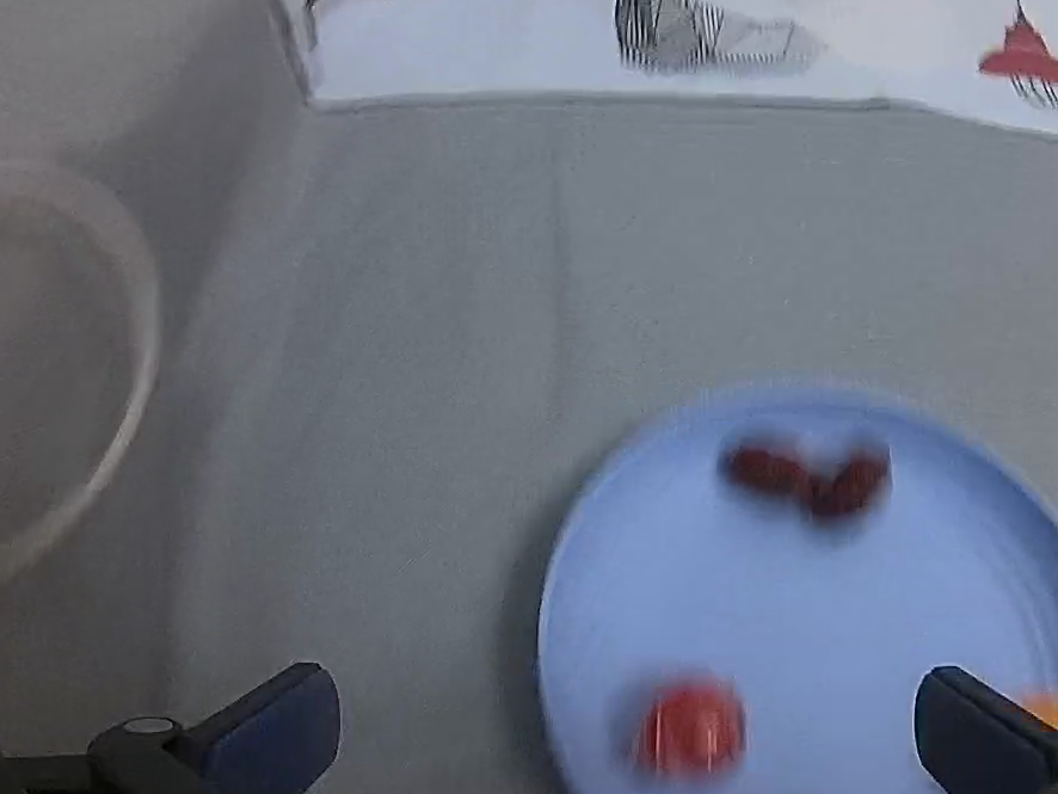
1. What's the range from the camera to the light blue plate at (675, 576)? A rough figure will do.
29cm or so.
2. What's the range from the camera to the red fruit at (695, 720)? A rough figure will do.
25cm or so.
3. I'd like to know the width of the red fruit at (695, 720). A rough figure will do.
About 3cm, judging by the image.
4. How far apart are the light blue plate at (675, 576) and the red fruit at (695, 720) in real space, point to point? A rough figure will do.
About 6cm apart.
